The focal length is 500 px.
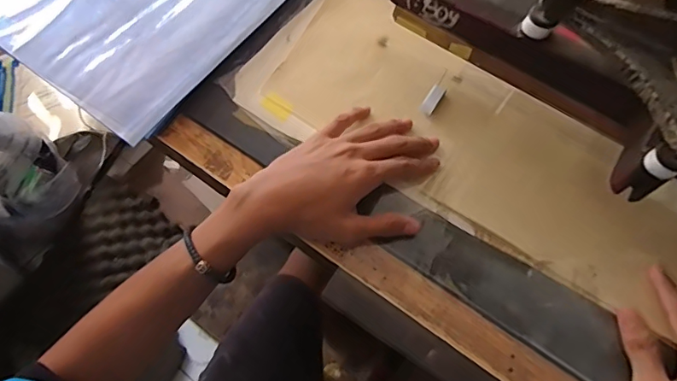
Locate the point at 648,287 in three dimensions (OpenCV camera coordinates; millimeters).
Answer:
(240, 75, 433)

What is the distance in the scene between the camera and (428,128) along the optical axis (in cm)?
47.5

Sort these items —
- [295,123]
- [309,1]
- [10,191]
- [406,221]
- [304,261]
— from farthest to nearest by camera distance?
[10,191] > [304,261] > [309,1] > [295,123] > [406,221]

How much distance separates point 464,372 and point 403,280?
806mm

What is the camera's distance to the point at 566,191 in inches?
18.51

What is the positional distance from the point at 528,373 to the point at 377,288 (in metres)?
0.125

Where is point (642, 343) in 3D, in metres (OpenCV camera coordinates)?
(0.219, 0.111, 0.405)

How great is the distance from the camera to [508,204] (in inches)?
18.01

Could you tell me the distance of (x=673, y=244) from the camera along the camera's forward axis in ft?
1.497

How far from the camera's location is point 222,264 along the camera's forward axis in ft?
1.286

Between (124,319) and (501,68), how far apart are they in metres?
0.403

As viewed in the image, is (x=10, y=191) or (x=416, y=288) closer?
(x=416, y=288)

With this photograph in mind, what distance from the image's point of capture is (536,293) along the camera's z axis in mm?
428

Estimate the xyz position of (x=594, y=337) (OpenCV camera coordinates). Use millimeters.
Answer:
(193, 111, 419)

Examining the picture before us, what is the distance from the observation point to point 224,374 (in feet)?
2.002

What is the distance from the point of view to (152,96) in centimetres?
43.8

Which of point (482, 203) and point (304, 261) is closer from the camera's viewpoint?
point (482, 203)

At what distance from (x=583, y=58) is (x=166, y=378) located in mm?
1119

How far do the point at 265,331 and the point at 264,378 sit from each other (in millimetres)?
62

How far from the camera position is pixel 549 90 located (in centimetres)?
47.1

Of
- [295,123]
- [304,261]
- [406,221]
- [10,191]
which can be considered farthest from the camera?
[10,191]

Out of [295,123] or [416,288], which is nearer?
[416,288]

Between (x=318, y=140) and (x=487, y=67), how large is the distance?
18.1cm
